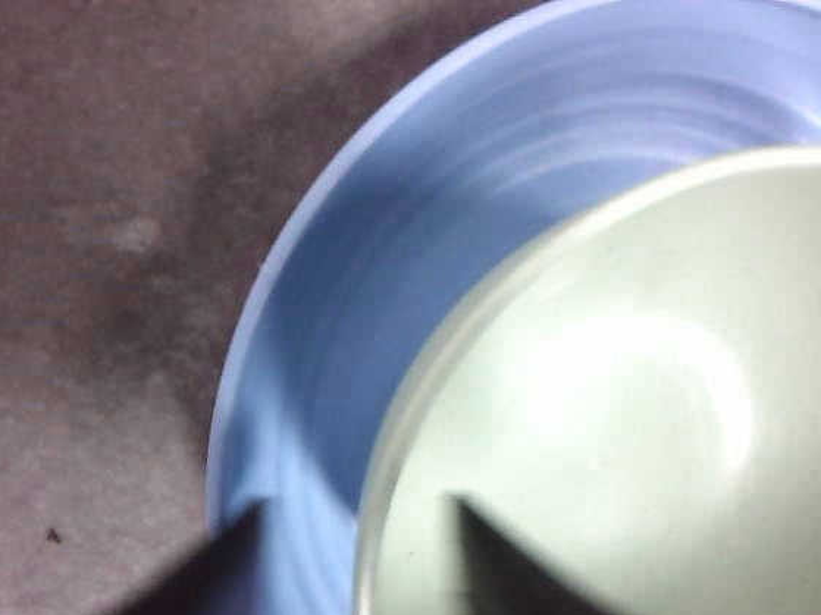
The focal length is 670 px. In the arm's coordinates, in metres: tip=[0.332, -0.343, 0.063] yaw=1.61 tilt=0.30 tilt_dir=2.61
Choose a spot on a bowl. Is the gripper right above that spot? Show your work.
Bowl: pixel (616, 442)
Where the gripper would land: (367, 513)
Offset right in the picture ≈ 0.063 m
Offset up in the picture ≈ 0.005 m
Picture right, in the arm's axes = (cos(yaw), sin(yaw)) = (cos(1.61), sin(1.61)) = (-0.039, 0.999)
Picture up, in the arm's axes = (-sin(yaw), cos(yaw)) = (-0.999, -0.039)
Move = offset right · picture right + offset up · picture up = 0.063 · (-0.039, 0.999) + 0.005 · (-0.999, -0.039) = (-0.007, 0.063) m
Goal = tip + move = (0.332, -0.343) + (-0.007, 0.063) = (0.325, -0.280) m
Length of the move = √((-0.007)² + 0.063²) = 0.063 m
Lined up (within 0.02 m)? 0.063 ≥ 0.02, so no
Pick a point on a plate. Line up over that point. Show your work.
Plate: pixel (323, 325)
Where the gripper would land: (367, 513)
Offset right in the picture ≈ -0.006 m
Offset up in the picture ≈ 0.033 m
Picture right, in the arm's axes = (cos(yaw), sin(yaw)) = (cos(1.61), sin(1.61)) = (-0.039, 0.999)
Picture up, in the arm's axes = (-sin(yaw), cos(yaw)) = (-0.999, -0.039)
Move = offset right · picture right + offset up · picture up = -0.006 · (-0.039, 0.999) + 0.033 · (-0.999, -0.039) = (-0.033, -0.007) m
Goal = tip + move = (0.332, -0.343) + (-0.033, -0.007) = (0.299, -0.350) m
Length of the move = √((-0.033)² + (-0.007)²) = 0.034 m
Already lined up (within 0.02 m)? 0.034 ≥ 0.02, so no
